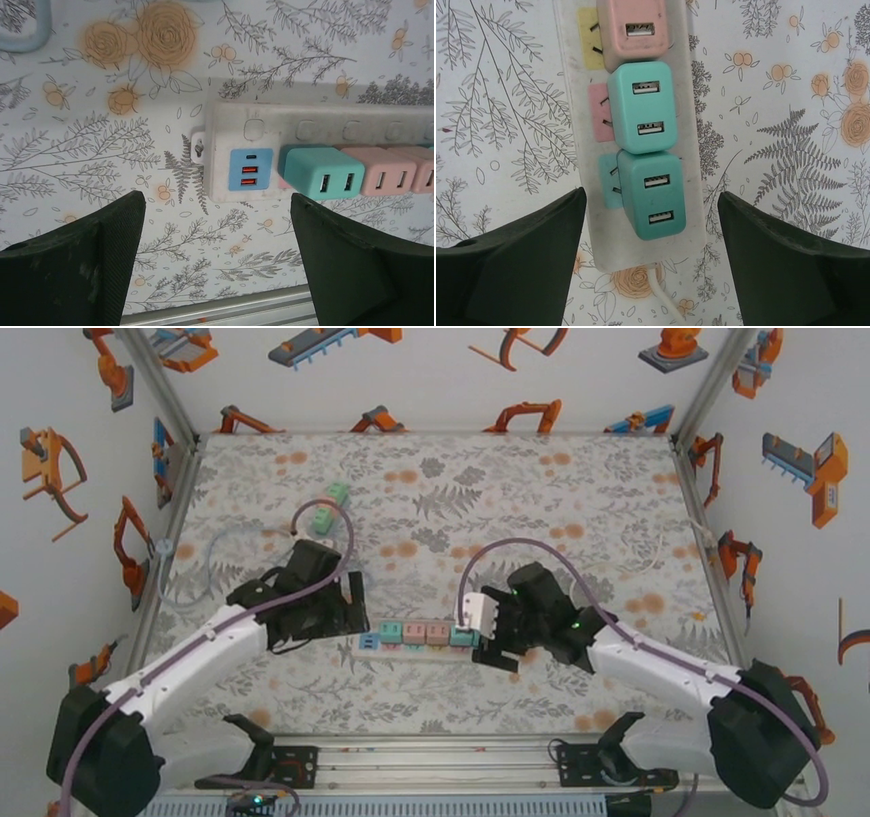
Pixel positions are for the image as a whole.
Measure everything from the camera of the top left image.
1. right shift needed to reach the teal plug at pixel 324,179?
yes
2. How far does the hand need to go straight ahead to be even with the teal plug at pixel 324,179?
approximately 2.1 cm
